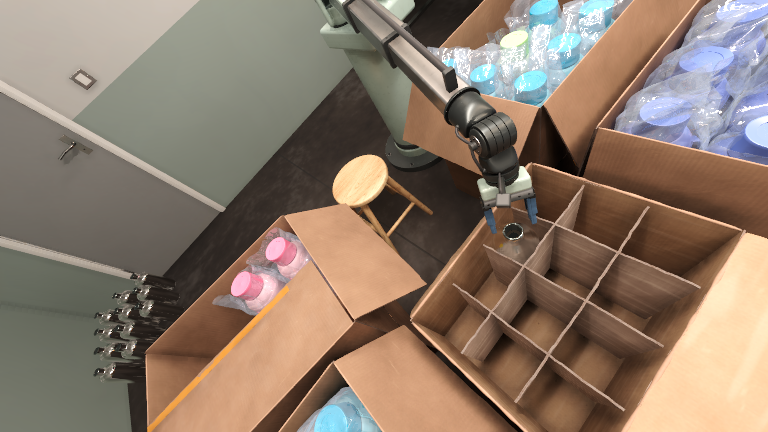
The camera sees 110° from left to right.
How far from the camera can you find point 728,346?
429mm

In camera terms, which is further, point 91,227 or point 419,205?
point 91,227

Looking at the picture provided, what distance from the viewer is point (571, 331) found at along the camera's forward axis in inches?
30.24

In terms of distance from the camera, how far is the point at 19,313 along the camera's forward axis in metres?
1.87

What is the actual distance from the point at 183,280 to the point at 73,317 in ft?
2.59

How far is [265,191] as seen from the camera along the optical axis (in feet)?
7.84

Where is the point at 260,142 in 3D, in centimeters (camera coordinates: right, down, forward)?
(-113.9, -67.8, 251.0)

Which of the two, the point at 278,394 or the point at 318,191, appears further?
the point at 318,191

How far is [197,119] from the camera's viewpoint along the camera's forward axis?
2.12 m

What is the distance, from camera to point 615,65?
74.7 cm

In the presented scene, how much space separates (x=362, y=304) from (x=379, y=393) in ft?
0.62

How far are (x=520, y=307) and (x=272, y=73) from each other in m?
2.53

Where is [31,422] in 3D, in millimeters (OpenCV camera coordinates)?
(-1877, 1099, 1449)

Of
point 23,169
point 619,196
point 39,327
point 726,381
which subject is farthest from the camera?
point 39,327

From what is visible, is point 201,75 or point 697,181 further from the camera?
point 201,75

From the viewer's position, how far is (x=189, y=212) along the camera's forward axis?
2366 mm

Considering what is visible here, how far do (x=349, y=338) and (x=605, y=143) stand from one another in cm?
74.0

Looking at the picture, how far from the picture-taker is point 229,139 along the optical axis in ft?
7.64

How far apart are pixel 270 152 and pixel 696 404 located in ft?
9.32

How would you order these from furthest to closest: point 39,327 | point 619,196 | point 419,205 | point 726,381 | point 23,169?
point 39,327, point 23,169, point 419,205, point 619,196, point 726,381

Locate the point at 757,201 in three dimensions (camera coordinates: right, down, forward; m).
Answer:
(0.665, -0.026, 0.484)

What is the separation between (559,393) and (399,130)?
1.36 m

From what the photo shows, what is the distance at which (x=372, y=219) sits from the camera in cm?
129.6
